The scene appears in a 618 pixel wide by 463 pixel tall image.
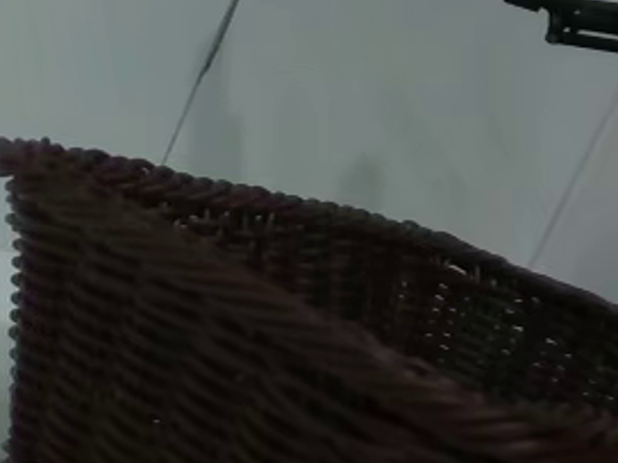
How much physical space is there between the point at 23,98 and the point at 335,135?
19.7 cm

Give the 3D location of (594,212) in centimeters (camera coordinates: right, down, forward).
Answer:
(18.8, -1.3, 96.2)

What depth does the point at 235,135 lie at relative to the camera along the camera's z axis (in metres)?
0.741

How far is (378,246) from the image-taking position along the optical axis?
62.7cm

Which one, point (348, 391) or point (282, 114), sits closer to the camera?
point (348, 391)

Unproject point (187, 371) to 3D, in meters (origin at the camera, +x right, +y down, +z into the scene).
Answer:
(-0.035, 0.041, 0.400)

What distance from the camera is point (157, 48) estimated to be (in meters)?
0.690

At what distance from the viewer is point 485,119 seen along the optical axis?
0.855m

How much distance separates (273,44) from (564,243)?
0.316 m

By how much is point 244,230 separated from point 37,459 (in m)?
0.153

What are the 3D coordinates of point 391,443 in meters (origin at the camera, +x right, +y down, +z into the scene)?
(0.021, 0.055, 0.362)

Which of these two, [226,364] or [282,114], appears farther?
[282,114]

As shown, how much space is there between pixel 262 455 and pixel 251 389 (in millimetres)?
19

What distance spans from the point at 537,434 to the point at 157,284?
116 mm

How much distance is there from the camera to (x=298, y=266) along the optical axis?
0.595 m

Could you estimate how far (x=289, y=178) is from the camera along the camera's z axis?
30.72 inches

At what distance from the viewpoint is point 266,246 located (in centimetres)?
57.7

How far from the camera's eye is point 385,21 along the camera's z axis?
0.767 metres

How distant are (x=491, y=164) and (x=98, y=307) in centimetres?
49.2

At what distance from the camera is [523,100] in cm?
86.8
